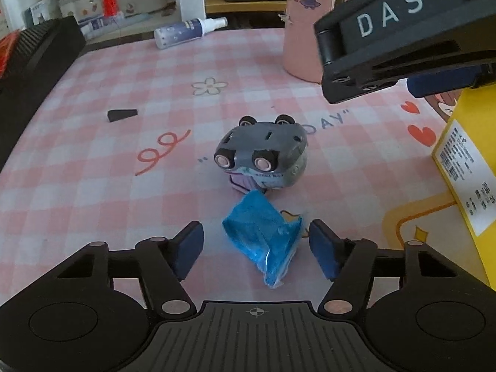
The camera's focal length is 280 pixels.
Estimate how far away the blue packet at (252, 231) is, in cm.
16.7
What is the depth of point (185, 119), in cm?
25.8
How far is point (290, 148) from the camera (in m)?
0.166
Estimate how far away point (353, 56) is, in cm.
6.6
